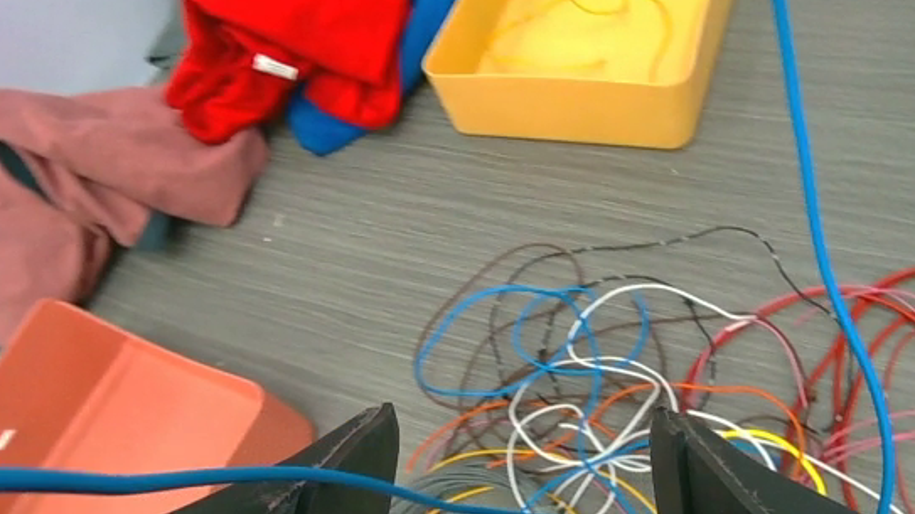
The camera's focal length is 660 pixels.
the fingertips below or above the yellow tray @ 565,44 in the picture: below
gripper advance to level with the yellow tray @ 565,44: 42.2 centimeters
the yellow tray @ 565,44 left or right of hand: right
